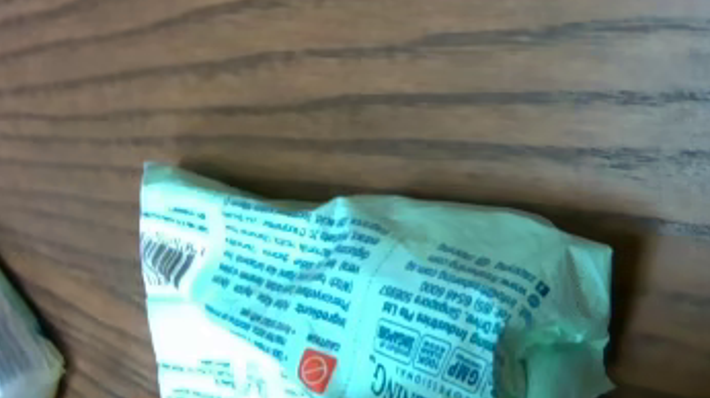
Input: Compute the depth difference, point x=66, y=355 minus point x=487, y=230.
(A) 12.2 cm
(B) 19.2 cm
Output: A
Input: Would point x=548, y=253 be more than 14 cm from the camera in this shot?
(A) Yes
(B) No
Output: B
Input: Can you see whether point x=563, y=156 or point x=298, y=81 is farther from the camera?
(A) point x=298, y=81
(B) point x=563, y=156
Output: A
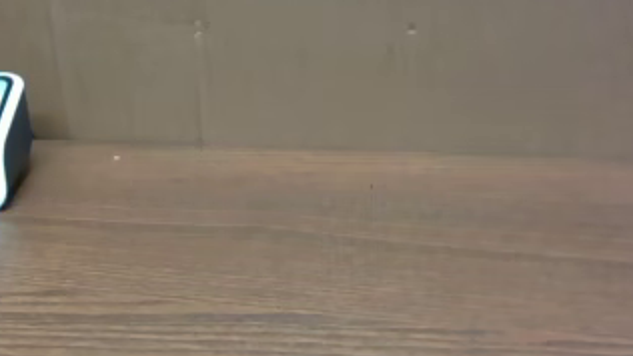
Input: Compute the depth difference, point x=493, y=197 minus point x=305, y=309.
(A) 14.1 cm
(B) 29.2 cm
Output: A
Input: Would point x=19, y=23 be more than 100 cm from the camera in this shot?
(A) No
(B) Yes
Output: A
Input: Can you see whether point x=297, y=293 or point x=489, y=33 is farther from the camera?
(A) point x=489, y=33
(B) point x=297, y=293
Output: A
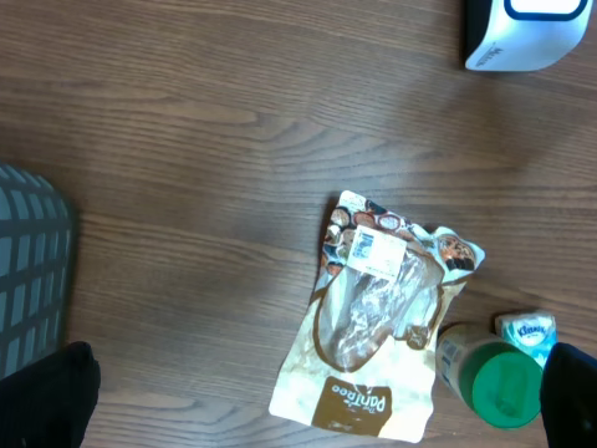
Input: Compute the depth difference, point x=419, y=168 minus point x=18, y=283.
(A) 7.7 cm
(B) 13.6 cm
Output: B
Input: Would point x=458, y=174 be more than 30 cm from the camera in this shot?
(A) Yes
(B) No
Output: A
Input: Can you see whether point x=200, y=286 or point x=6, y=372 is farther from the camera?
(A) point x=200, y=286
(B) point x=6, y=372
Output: A
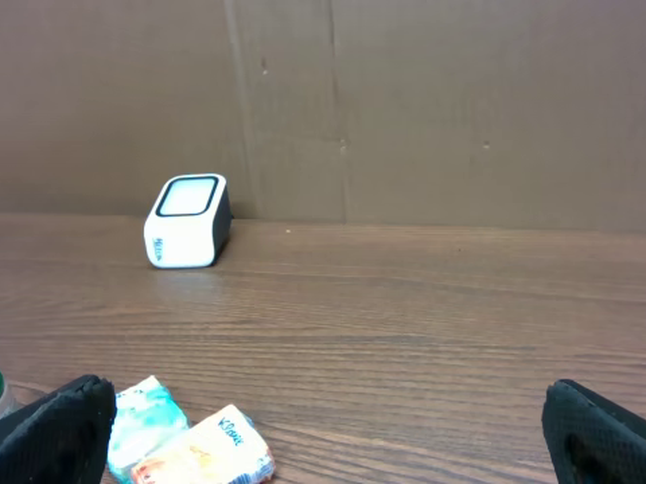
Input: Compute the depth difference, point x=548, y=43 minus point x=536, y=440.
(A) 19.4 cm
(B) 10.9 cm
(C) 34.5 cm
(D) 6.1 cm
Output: A
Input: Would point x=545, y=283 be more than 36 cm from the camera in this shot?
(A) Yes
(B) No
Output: A
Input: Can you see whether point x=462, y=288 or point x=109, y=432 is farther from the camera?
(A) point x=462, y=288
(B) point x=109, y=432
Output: A
